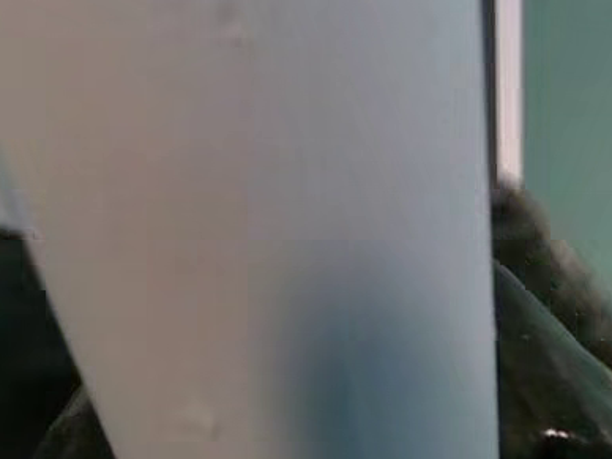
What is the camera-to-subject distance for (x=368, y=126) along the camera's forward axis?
53 mm

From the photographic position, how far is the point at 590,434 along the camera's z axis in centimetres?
6.4

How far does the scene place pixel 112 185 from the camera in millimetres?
51

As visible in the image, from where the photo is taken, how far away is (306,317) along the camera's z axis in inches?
2.21

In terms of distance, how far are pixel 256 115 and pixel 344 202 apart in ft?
0.035

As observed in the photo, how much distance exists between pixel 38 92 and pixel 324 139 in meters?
0.023

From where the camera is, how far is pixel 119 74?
0.047 meters

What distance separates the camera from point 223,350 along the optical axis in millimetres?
57

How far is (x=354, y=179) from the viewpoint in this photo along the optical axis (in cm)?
5.4

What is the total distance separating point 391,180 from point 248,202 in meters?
0.013

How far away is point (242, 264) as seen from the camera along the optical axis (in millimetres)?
54

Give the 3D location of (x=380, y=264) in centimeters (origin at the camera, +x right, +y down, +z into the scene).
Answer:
(0.6, 0.3, 5.7)

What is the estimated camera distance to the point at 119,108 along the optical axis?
48mm

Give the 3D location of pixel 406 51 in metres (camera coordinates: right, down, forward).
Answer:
(0.008, -0.015, 0.053)

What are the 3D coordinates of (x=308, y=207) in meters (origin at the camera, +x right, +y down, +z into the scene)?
(0.000, -0.002, 0.053)

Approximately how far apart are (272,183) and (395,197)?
0.011m
